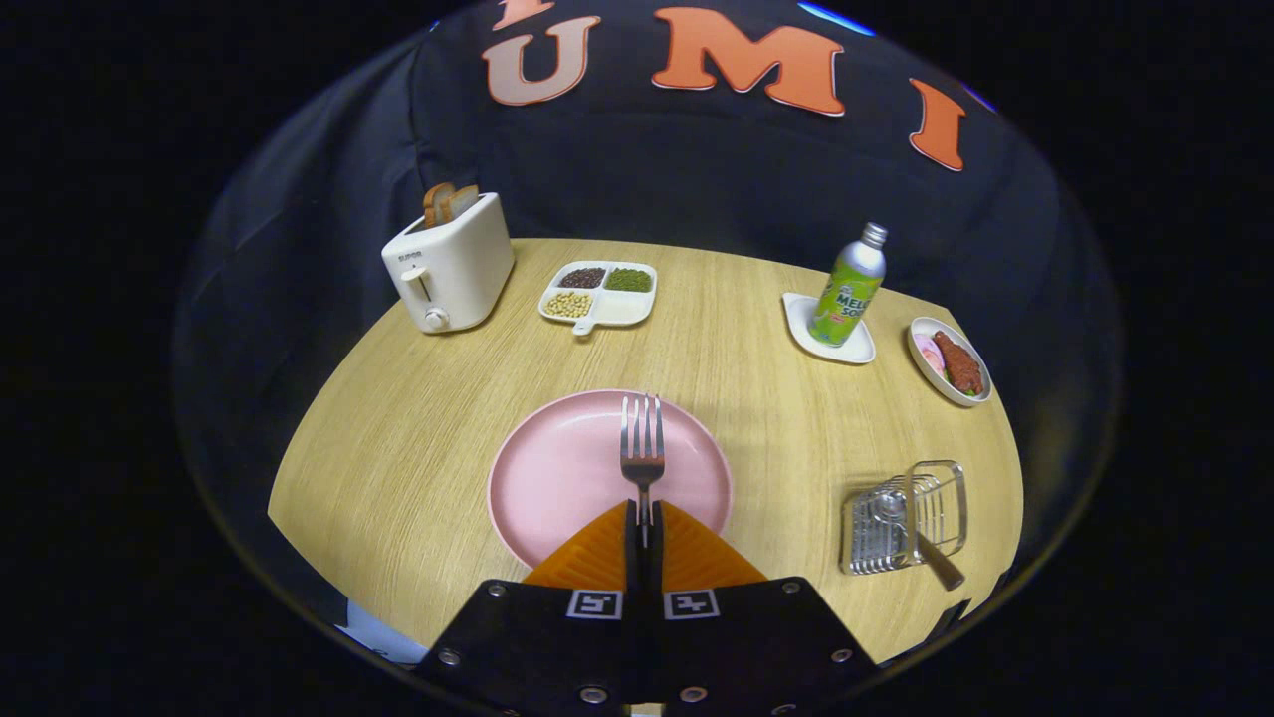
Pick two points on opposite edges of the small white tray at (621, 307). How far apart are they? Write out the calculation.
True size ≈ 16.3 cm
Edges: (540, 298), (654, 298)
Apparent size = 654 - 540 = 114 px
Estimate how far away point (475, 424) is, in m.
0.310
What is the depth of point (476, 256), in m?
0.354
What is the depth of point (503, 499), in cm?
23.9
